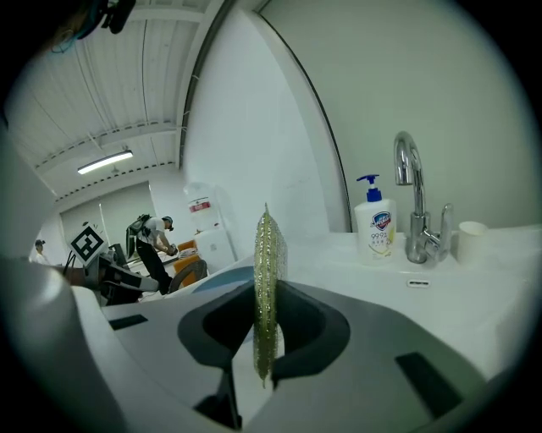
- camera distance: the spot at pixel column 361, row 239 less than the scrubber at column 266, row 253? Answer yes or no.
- No
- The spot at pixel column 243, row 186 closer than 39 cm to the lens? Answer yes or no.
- No
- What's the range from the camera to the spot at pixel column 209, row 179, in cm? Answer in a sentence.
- From where the picture was taken, the spot at pixel column 209, row 179 is about 128.0 cm away.
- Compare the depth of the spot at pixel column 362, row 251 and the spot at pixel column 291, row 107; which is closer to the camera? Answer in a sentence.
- Between the spot at pixel column 362, row 251 and the spot at pixel column 291, row 107, the one that comes first in depth is the spot at pixel column 362, row 251.
